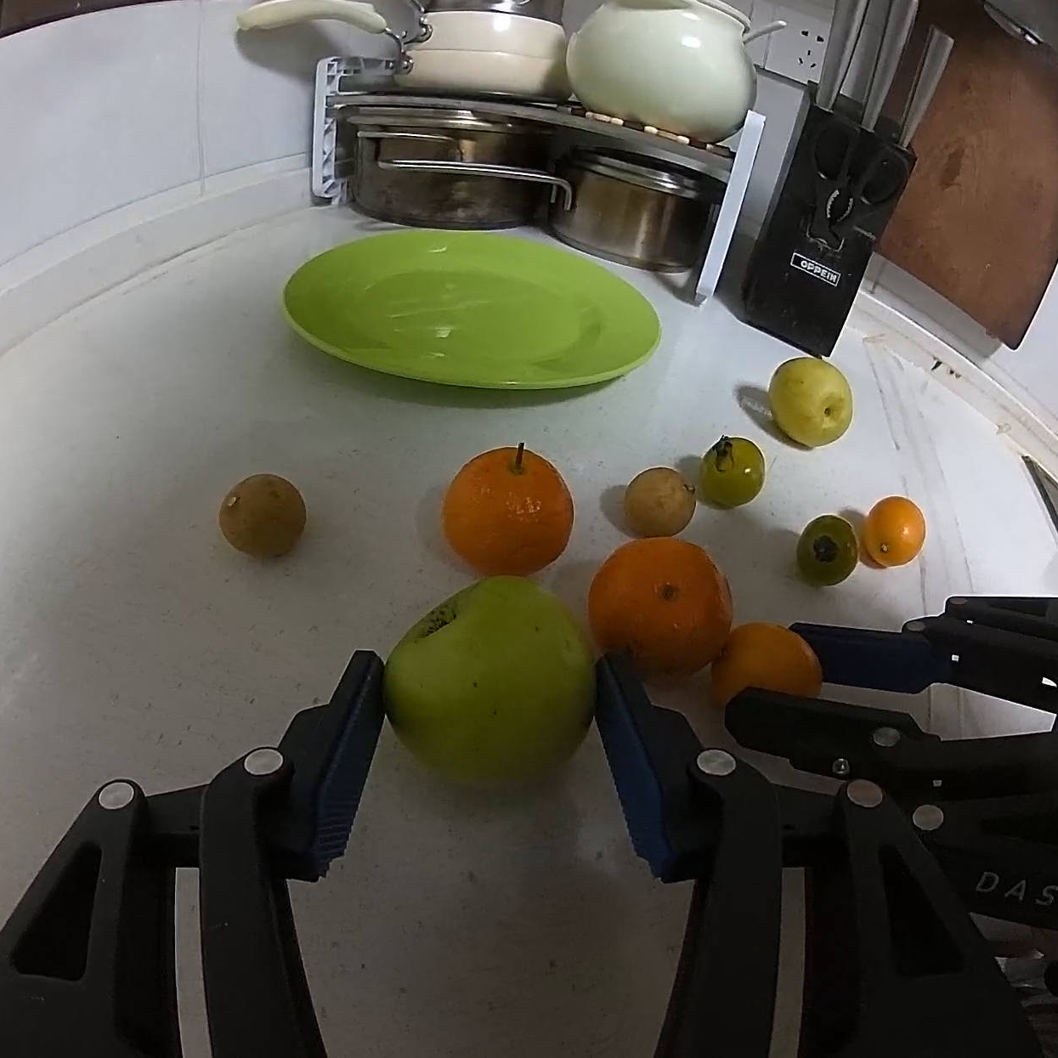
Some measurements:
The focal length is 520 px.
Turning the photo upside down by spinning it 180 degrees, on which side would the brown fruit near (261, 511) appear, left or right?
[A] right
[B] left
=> [A] right
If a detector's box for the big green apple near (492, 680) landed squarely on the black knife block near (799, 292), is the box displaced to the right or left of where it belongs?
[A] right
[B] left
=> [A] right
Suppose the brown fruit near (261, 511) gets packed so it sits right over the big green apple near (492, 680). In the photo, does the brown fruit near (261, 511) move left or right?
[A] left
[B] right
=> [B] right
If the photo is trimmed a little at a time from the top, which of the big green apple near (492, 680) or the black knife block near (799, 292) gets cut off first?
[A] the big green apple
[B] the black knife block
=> [B] the black knife block
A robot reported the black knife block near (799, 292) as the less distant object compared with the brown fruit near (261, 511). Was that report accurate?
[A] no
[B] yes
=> [A] no
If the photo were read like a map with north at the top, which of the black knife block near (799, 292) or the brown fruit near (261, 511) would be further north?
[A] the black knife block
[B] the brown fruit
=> [A] the black knife block
